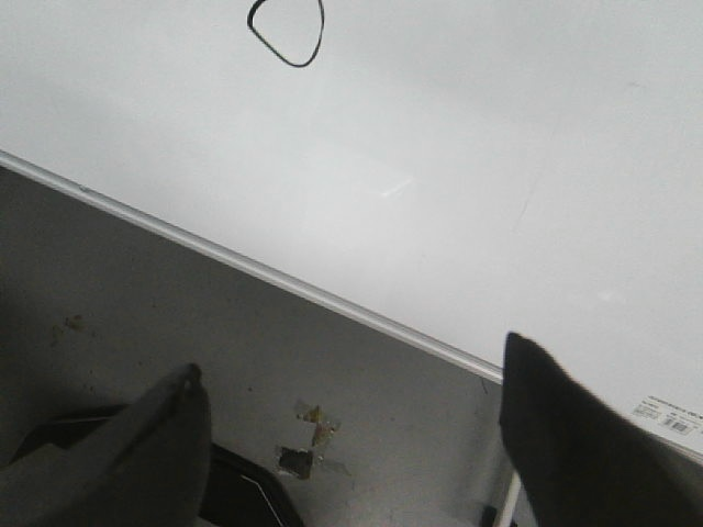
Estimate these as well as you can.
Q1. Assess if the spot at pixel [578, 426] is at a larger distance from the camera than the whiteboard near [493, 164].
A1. No.

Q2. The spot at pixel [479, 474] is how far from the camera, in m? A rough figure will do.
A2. 1.09 m.

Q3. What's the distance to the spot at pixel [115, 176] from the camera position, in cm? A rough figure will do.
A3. 47 cm.

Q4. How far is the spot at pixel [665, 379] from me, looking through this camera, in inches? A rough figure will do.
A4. 16 in.

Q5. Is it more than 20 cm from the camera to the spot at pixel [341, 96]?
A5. Yes.

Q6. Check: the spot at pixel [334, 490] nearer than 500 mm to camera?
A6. No.

